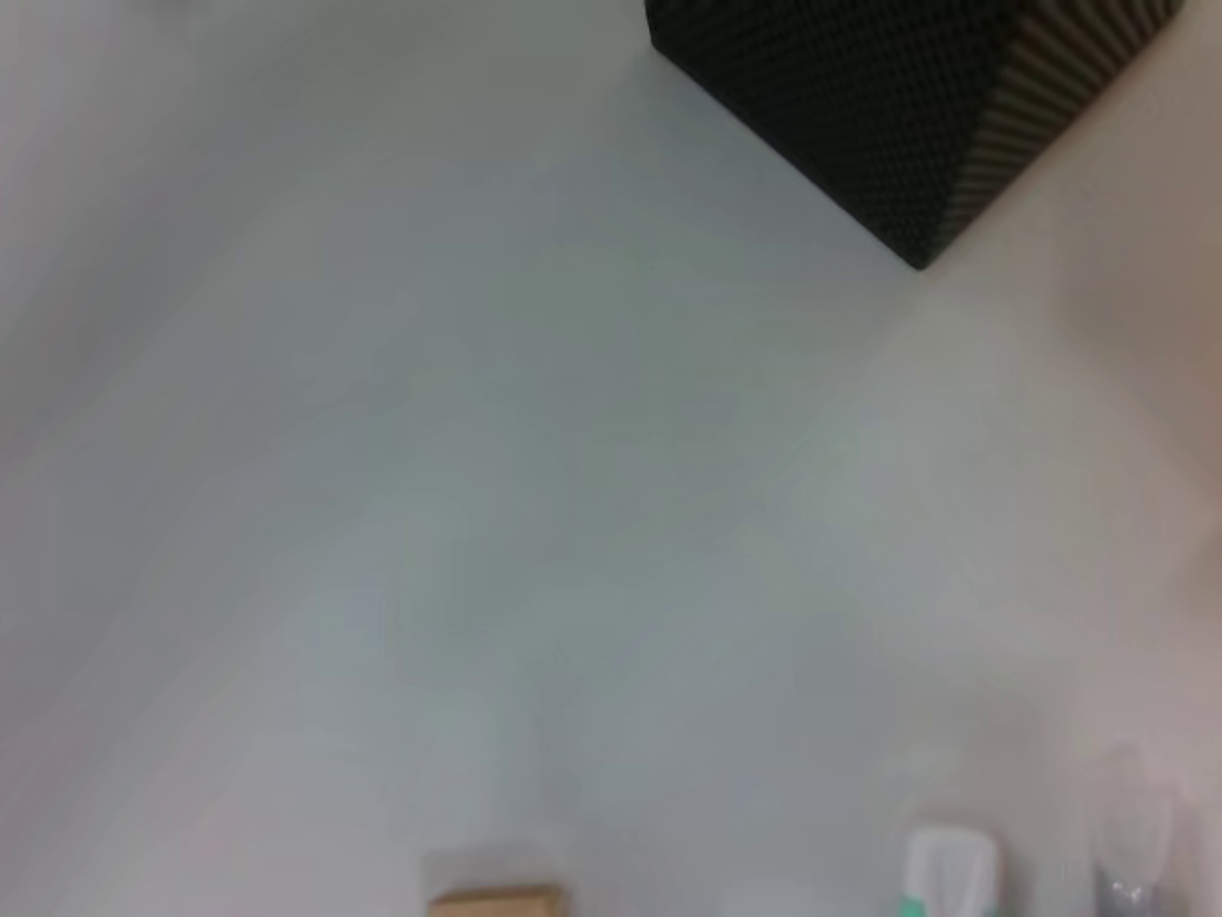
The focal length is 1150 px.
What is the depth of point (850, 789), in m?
0.201
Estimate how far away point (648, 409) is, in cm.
21.7
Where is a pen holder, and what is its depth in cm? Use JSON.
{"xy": [898, 98], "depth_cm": 16.8}
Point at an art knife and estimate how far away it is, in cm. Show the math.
Position in the image: (949, 877)
Edges: (902, 871), (1003, 871)
Size in pixels = 1003 - 902 = 101 px
Actual size: about 1.7 cm
Depth = focal length * actual size / size in pixels = 1150 * 1.7 / 101 = 19.4 cm
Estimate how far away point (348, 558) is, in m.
0.220
